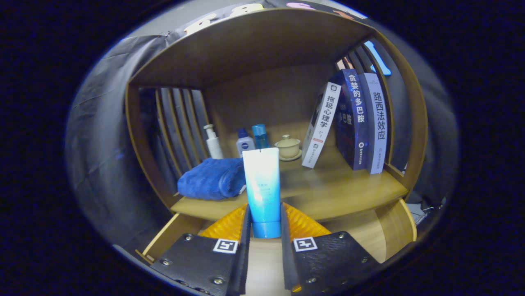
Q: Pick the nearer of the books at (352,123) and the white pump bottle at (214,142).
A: books
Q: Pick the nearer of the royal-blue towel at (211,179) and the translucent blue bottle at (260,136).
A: royal-blue towel
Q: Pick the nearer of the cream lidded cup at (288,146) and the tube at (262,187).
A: tube
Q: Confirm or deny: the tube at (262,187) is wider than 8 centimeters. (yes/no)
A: no
